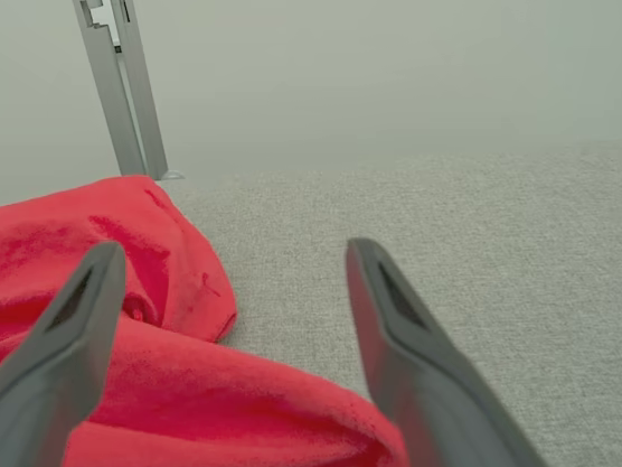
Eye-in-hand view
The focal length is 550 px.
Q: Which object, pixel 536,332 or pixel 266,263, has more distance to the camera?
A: pixel 266,263
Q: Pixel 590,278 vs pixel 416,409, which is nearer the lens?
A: pixel 416,409
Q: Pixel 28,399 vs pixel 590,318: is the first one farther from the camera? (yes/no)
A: no
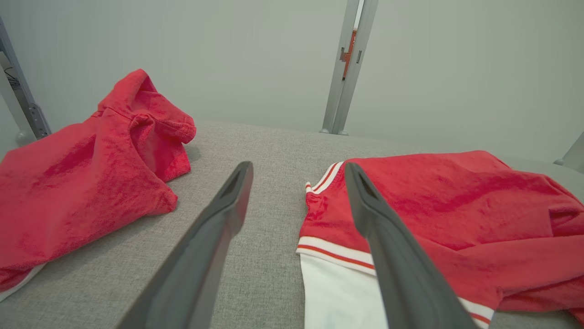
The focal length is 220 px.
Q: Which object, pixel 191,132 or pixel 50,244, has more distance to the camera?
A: pixel 191,132
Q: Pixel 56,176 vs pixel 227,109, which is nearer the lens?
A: pixel 56,176
